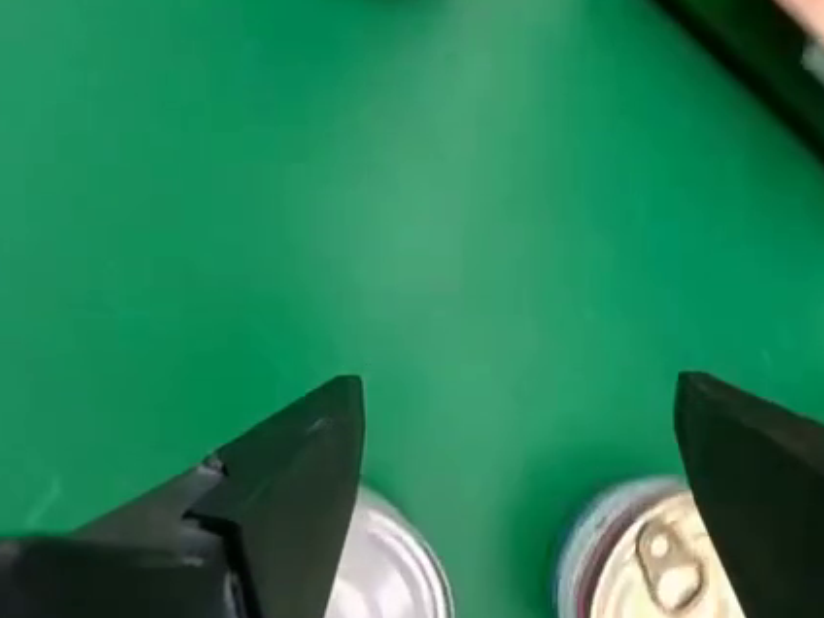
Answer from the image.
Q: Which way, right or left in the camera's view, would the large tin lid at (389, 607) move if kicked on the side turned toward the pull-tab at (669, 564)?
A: left
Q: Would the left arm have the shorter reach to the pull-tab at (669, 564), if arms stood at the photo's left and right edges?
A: no
